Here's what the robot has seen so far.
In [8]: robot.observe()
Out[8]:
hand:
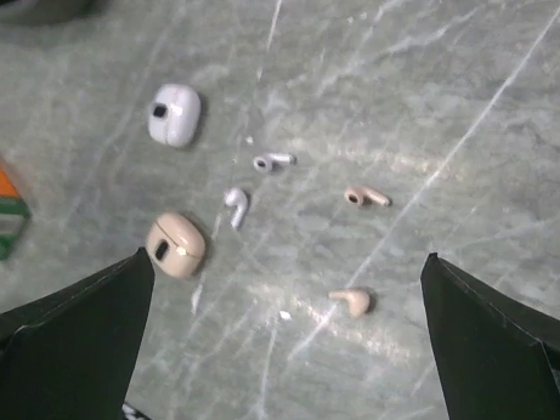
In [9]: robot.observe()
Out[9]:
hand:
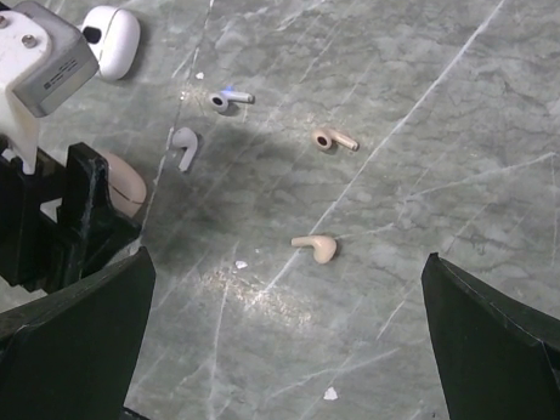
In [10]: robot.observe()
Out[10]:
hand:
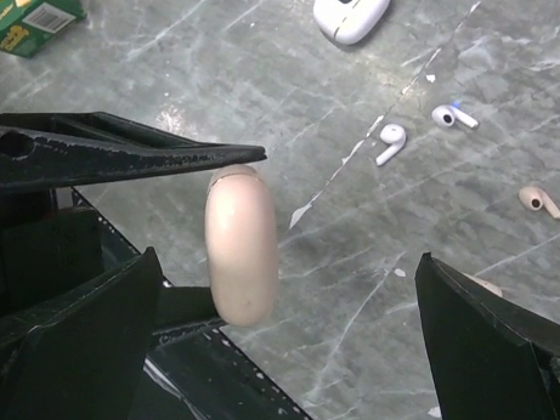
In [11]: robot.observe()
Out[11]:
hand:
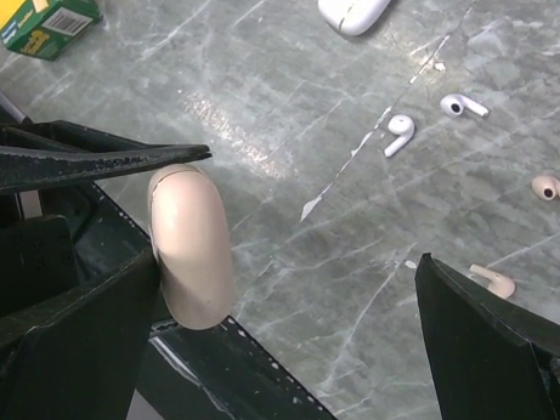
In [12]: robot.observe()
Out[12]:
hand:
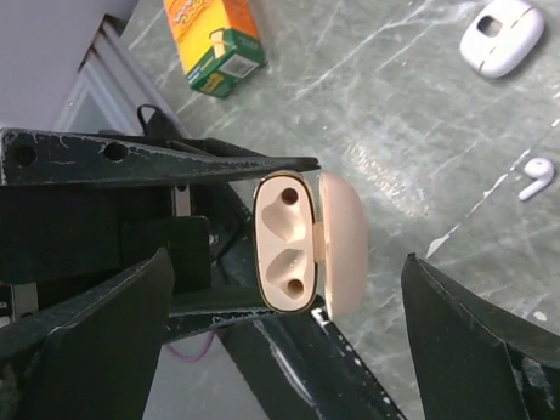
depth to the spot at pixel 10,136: 18 centimeters
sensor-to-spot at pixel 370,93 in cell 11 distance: 35 centimeters
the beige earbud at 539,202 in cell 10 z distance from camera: 31 centimeters
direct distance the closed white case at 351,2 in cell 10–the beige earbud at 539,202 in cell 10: 19 centimeters
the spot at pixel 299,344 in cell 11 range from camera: 38 centimeters
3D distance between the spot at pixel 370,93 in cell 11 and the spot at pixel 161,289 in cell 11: 24 centimeters
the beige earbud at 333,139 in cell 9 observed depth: 32 centimeters
